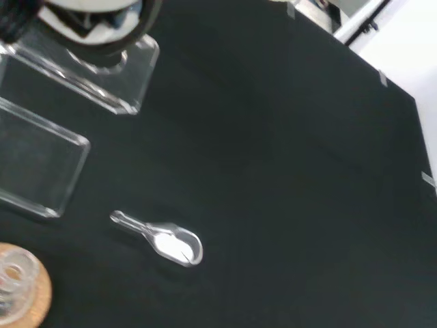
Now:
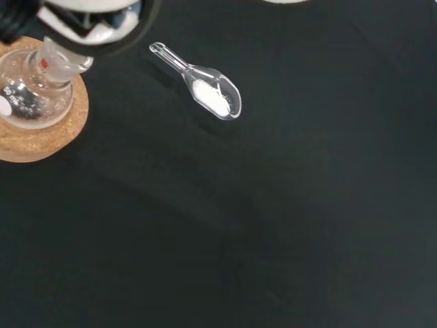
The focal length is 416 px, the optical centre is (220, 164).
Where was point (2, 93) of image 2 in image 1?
out of view
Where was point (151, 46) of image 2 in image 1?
[111, 215]
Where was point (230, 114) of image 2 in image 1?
[192, 260]
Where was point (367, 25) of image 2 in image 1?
[329, 138]
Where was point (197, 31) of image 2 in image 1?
[157, 189]
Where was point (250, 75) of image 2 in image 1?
[212, 215]
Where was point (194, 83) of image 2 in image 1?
[155, 238]
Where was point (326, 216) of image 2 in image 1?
out of view
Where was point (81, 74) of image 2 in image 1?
[49, 257]
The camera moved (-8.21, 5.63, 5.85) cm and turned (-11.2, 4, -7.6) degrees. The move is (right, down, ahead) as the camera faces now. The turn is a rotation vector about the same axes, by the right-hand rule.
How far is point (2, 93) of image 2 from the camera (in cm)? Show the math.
In image 1: out of view, so can't triangulate
Estimated depth ≈ 24.4 cm
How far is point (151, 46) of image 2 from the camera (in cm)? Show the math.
In image 1: (111, 215)
Lens distortion: small
Corrected for the turn = (111, 215) rotated by (11.2, -4, 7.6) degrees = (79, 117)
Disparity in x = 79 - 151 = -72 px
Pixels from centre = 79 - 220 = -141 px
Depth = (focal length × move right - pixels from centre × move ahead) / disparity = (416 × (-8.21) - (-141) × 5.85) / (-72) = (-3415.36 - (-824.85)) / (-72) = -2590.51 / (-72) = 36.0 cm
